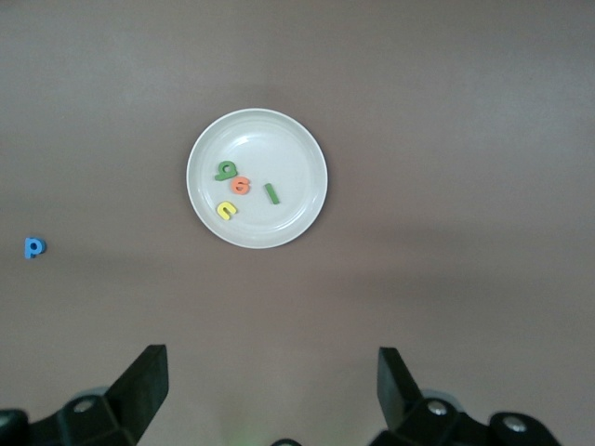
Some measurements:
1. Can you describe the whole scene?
A round, pale plate sits on a plain greyish-brown surface with a few small, colourful letter-shaped pieces on it. Another such piece lies off to the left, outside the plate. Black gripper parts are visible along the bottom edge of the photo.
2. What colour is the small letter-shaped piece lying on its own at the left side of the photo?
It is blue.
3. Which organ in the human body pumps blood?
The heart pumps blood around the body.
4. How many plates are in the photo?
There is one plate.
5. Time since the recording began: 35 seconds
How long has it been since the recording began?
It has been 35 seconds since the recording began.
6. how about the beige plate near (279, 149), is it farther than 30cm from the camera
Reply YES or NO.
YES
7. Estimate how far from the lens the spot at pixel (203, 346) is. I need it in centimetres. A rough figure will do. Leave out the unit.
59
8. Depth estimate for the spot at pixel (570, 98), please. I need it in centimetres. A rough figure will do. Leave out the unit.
51
